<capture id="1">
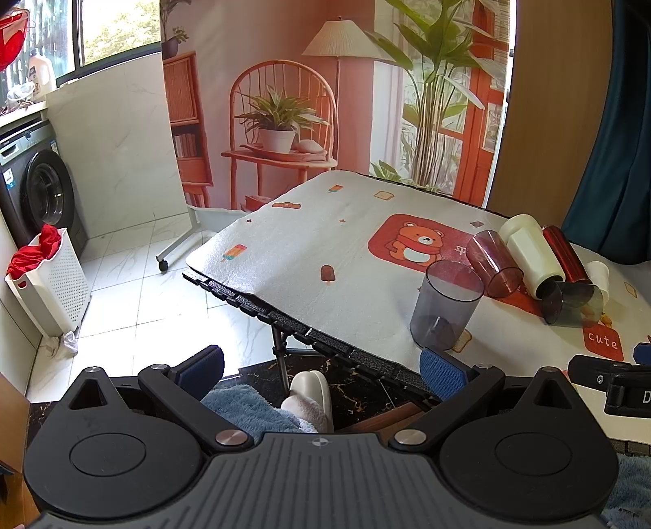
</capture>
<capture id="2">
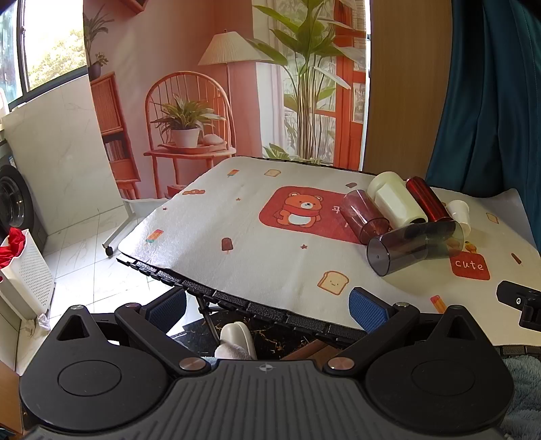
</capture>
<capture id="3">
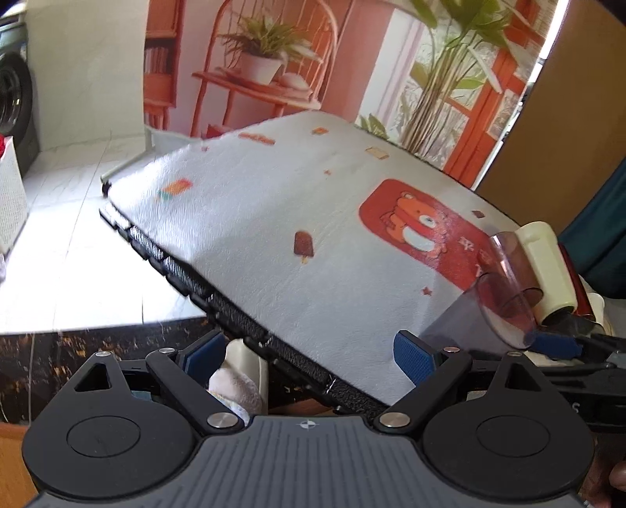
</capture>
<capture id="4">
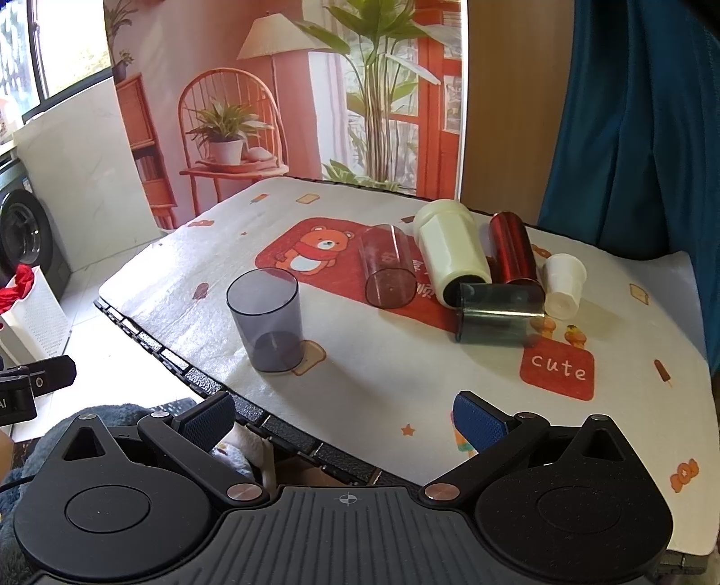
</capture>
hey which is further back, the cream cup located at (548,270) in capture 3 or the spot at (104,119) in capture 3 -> spot at (104,119) in capture 3
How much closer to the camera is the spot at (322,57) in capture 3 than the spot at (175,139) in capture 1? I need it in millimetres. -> 436
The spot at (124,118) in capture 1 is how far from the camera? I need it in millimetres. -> 1210
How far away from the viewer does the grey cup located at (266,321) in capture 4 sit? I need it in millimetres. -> 283
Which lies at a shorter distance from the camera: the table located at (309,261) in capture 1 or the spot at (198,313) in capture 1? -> table located at (309,261) in capture 1
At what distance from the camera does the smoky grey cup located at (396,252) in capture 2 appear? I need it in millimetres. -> 347
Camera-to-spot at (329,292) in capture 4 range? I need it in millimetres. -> 430
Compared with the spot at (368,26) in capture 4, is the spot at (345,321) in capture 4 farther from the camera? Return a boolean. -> False
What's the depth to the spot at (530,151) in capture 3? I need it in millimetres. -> 529
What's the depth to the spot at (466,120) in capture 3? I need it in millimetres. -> 609
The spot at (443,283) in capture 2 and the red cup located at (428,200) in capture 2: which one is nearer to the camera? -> spot at (443,283) in capture 2
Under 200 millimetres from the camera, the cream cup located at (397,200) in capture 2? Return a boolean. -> False
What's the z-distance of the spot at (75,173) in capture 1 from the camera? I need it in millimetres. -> 1243
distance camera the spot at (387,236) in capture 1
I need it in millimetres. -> 533
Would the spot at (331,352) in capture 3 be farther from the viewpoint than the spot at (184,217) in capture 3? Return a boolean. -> False
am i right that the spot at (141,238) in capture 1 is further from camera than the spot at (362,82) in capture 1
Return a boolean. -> True
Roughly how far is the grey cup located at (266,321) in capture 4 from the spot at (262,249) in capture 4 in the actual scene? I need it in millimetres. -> 272
